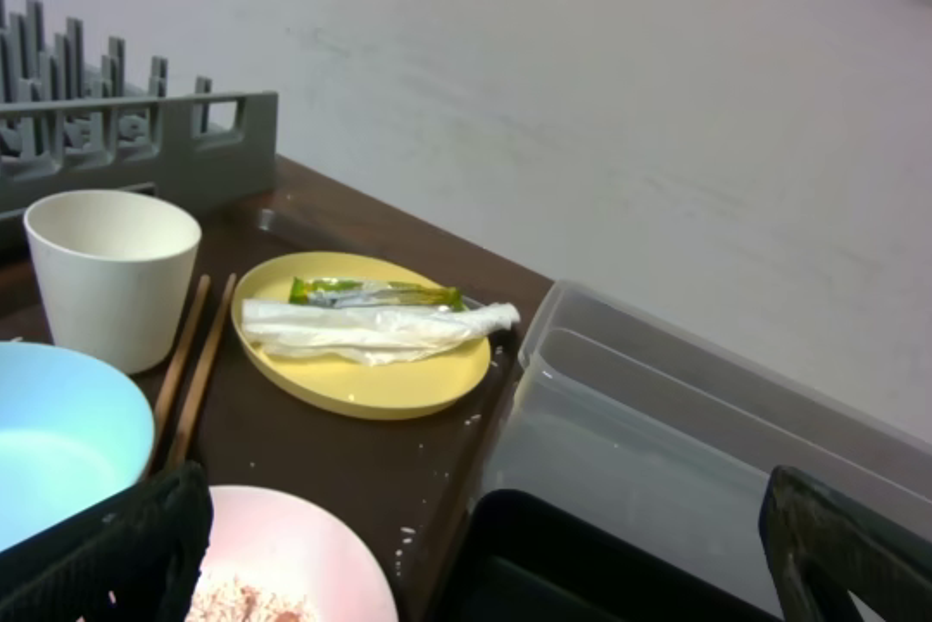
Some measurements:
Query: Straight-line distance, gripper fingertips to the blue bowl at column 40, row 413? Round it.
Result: approx. 11 inches
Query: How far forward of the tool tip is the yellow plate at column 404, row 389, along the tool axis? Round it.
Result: approx. 10 inches
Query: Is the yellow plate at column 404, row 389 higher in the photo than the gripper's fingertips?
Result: yes
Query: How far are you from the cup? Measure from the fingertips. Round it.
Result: approx. 12 inches
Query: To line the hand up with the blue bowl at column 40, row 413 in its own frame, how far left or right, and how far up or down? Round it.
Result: left by 8 inches / down by 3 inches
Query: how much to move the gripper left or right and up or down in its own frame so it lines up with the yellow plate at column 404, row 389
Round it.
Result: left by 2 inches / down by 5 inches
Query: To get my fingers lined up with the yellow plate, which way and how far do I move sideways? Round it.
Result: left by 2 inches
